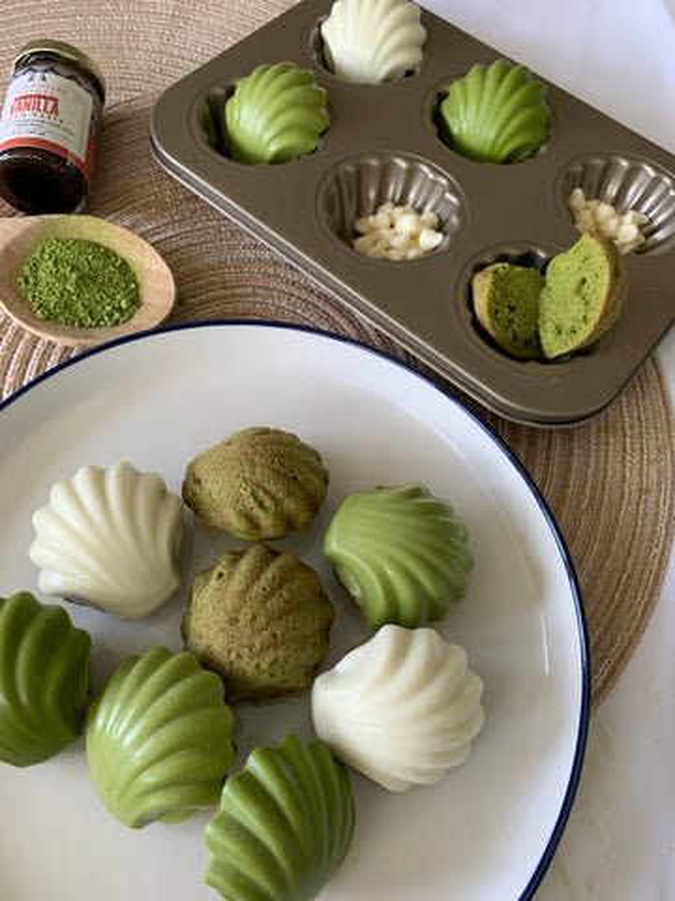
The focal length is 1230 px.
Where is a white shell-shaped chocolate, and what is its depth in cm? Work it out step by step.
Position in the image: (400, 706)
Endpoints: (314, 721), (480, 693)
Span in the image = √((480 − 314)² + (721 − 693)²) = 168 px
True span ≈ 6.2 cm
Depth = focal length × true span / span in the image = 1230 × 6.2 / 168 = 45.4 cm
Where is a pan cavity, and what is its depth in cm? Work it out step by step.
Position in the image: (394, 196)
Endpoints: (317, 196), (465, 213)
Span in the image = √((465 − 317)² + (213 − 196)²) = 149 px
True span ≈ 7.2 cm
Depth = focal length × true span / span in the image = 1230 × 7.2 / 149 = 59.4 cm
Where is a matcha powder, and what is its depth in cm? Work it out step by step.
Position in the image: (79, 284)
Endpoints: (21, 271), (139, 299)
Span in the image = √((139 − 21)² + (299 − 271)²) = 121 px
True span ≈ 5.6 cm
Depth = focal length × true span / span in the image = 1230 × 5.6 / 121 = 56.9 cm
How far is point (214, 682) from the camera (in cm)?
45.4
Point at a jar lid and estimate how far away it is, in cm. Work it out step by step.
Position in the image: (64, 53)
Endpoints: (25, 45), (102, 72)
Span in the image = √((102 − 25)² + (72 − 45)²) = 82 px
True span ≈ 3.9 cm
Depth = focal length × true span / span in the image = 1230 × 3.9 / 82 = 58.5 cm
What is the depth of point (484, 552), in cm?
50.8
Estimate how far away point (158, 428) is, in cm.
53.6
